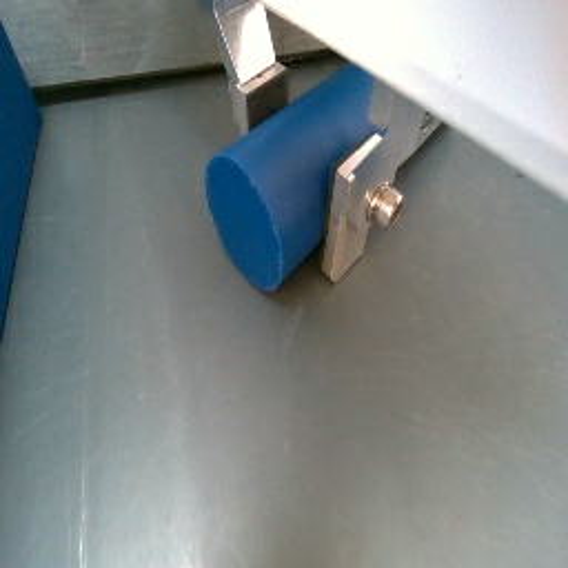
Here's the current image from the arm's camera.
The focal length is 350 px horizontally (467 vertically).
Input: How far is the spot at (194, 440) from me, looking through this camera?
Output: 4.2in
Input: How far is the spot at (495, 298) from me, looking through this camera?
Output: 5.4in
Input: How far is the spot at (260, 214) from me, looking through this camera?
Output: 4.5in
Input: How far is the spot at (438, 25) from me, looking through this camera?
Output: 2.5in
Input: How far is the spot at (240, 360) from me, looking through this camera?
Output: 4.8in
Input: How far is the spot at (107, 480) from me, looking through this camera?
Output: 4.0in
